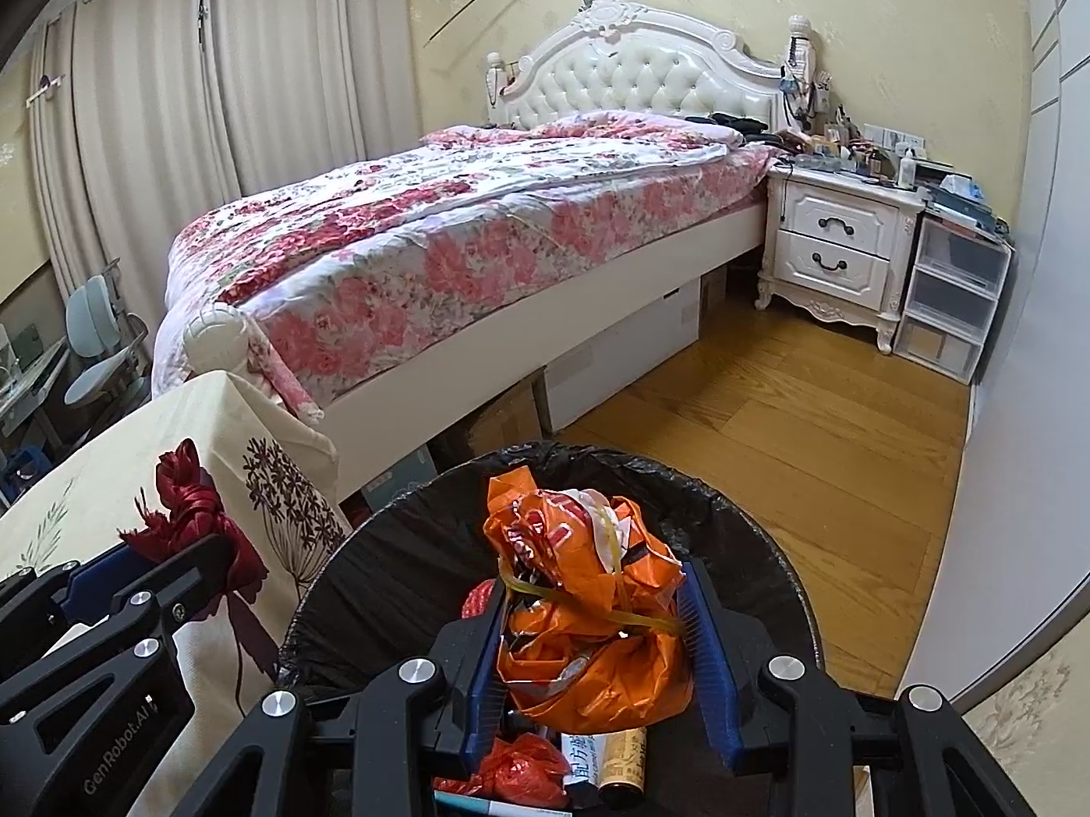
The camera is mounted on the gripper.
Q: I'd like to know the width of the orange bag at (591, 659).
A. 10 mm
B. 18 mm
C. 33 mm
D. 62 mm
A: C.
